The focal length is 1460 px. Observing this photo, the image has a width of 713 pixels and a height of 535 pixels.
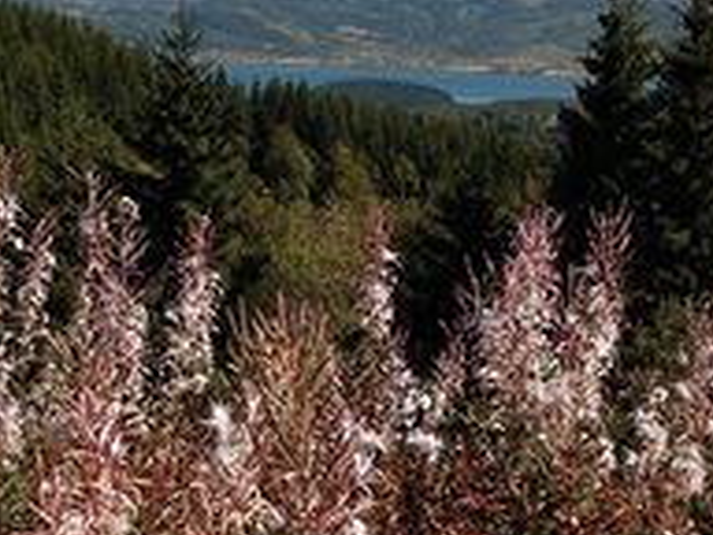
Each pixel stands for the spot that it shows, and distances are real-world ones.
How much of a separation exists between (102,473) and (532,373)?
5918 mm

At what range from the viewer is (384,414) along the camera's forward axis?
9.74 meters

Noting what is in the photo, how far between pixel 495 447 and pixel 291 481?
5.38 metres

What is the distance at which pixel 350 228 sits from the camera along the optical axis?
58692 mm

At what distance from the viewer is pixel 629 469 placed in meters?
9.34

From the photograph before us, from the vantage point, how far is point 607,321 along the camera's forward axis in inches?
417

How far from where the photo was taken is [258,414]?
147 inches

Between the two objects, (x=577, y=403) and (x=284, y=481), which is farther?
(x=577, y=403)

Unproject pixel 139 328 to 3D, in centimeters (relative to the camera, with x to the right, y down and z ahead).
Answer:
(-161, 46, 1084)

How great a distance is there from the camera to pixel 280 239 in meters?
52.9

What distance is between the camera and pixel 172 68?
37.5 m

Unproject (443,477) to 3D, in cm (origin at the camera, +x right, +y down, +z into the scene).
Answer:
(57, 136, 944)

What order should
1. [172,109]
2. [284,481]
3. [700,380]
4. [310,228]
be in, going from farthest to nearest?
[310,228], [172,109], [700,380], [284,481]

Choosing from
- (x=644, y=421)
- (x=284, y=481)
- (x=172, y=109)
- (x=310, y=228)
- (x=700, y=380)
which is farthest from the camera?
(x=310, y=228)

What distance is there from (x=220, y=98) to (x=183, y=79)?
2167 mm

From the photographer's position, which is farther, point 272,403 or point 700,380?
point 700,380

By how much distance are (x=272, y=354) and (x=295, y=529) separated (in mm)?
516

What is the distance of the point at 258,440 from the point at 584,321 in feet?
23.7

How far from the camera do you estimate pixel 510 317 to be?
32.2ft

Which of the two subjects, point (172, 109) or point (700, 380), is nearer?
point (700, 380)

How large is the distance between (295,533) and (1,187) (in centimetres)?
898

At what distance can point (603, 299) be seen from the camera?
10099mm

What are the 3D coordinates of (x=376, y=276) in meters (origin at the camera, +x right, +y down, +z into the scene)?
(0.18, 0.09, 12.65)
